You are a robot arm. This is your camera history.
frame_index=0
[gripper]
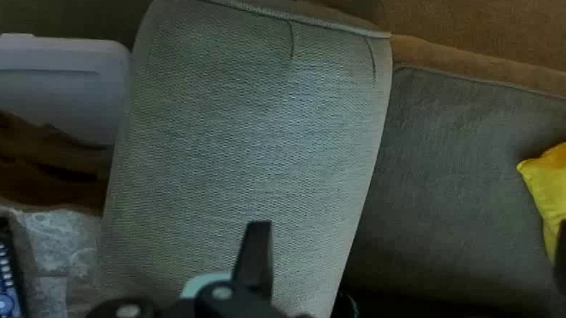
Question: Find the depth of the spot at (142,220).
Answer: 527 mm.

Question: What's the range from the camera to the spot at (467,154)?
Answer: 782 mm.

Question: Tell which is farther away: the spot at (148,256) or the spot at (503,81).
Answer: The spot at (503,81).

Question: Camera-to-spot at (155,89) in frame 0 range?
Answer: 497 mm.

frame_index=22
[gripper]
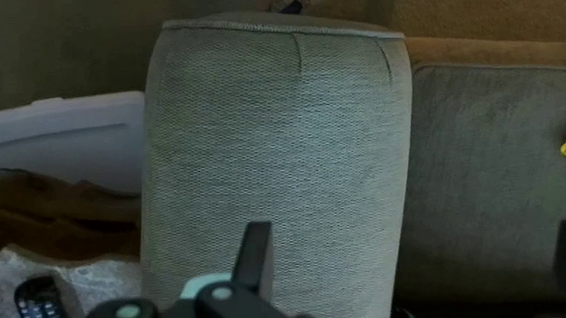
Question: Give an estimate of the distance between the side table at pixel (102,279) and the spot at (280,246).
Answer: 283 mm.

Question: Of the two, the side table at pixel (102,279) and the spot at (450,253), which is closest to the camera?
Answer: The side table at pixel (102,279).

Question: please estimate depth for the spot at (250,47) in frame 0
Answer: 481 mm.

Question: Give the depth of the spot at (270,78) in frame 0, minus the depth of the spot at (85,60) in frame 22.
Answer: -653 mm.

